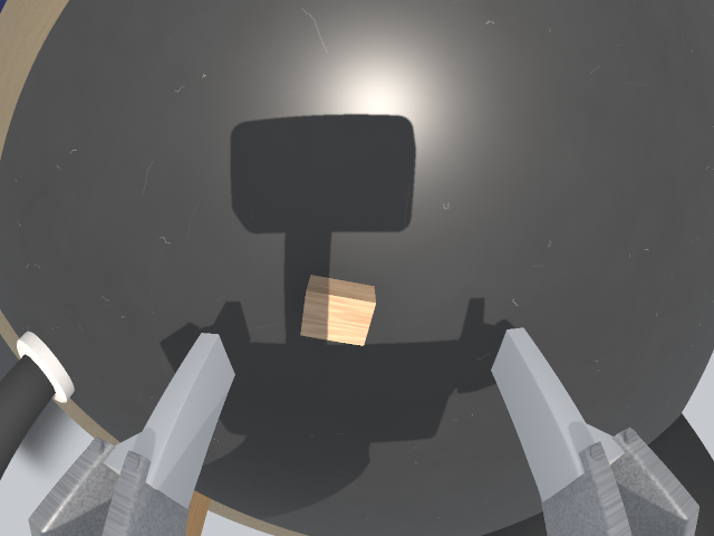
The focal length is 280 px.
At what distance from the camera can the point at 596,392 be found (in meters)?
0.17

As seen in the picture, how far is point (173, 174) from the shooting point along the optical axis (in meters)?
0.10

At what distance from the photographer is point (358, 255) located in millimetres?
118

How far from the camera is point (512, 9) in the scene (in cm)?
7.0

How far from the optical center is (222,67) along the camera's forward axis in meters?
0.08

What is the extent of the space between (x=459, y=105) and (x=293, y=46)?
66 mm

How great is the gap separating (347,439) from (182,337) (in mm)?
131

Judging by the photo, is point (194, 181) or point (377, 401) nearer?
point (194, 181)

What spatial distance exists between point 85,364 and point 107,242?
15.3 centimetres

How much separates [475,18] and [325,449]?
271 mm

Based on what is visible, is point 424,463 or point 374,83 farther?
point 424,463

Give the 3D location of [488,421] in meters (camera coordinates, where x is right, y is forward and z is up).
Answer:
(0.098, 0.176, -0.114)

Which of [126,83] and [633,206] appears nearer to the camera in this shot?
[126,83]

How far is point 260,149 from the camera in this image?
98 mm

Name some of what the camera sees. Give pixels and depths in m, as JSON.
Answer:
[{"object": "block", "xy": [337, 310], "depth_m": 0.113}]

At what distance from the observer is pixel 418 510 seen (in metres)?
0.28

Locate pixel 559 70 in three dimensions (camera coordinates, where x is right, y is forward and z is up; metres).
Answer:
(0.087, 0.080, 0.085)

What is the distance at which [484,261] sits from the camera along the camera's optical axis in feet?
0.39
